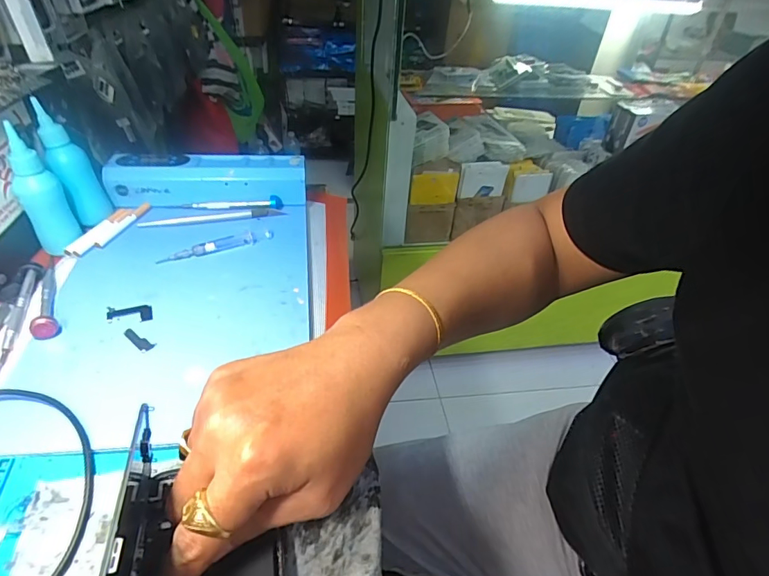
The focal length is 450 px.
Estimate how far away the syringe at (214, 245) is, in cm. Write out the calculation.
Edge pixels: (156, 262), (273, 234)
Physical span ≈ 11.8 cm
Span in pixels = √((273 − 156)² + (262 − 234)²) = 120 px
Distance from the camera = focal length × physical span ÷ span in pixels = 450 × 11.8 ÷ 120 = 44.2 cm
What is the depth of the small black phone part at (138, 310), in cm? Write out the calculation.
Edge pixels: (106, 316), (152, 312)
Physical span ≈ 3.8 cm
Span in pixels = √((152 − 106)² + (316 − 312)²) = 46 px
Distance from the camera = focal length × physical span ÷ span in pixels = 450 × 3.8 ÷ 46 = 37.2 cm
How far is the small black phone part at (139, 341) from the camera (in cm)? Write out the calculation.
Edge pixels: (124, 332), (151, 349)
Physical span ≈ 2.5 cm
Span in pixels = √((151 − 124)² + (349 − 332)²) = 32 px
Distance from the camera = focal length × physical span ÷ span in pixels = 450 × 2.5 ÷ 32 = 35.2 cm
